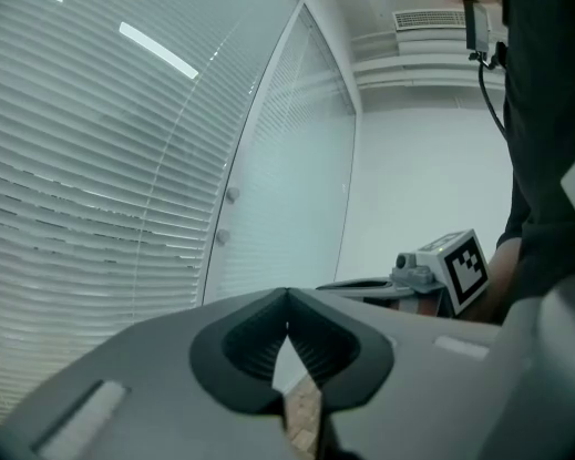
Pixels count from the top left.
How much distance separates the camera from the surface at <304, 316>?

The depth is 9 cm.

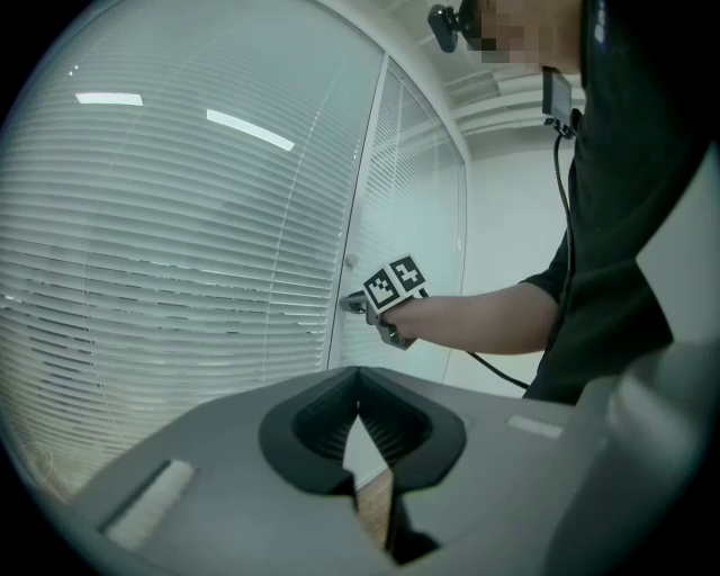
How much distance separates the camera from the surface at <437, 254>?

The depth is 70 cm.

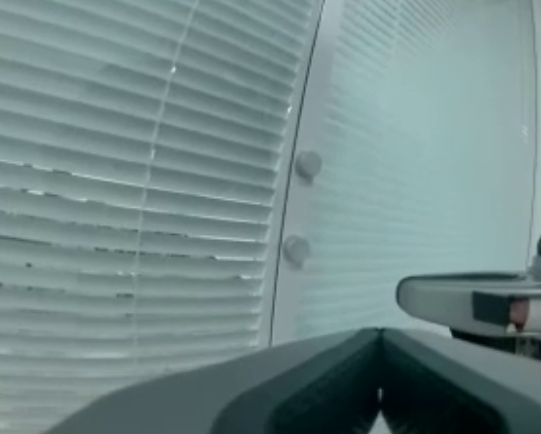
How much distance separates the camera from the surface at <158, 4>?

The depth is 28 cm.

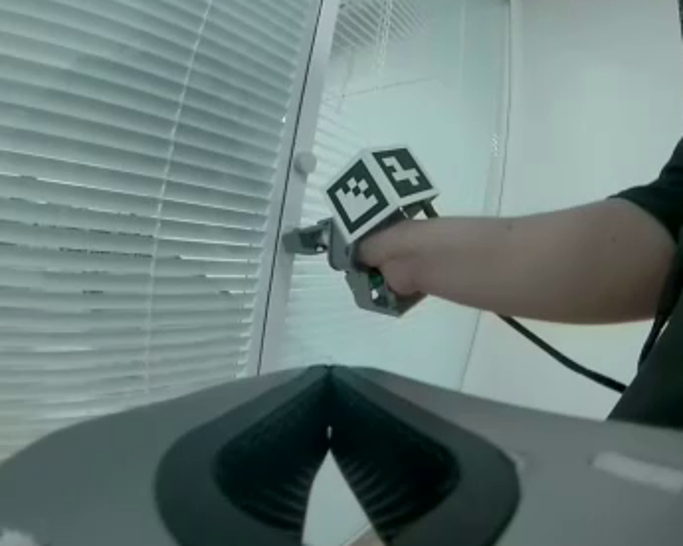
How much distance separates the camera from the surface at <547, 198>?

The depth is 87 cm.

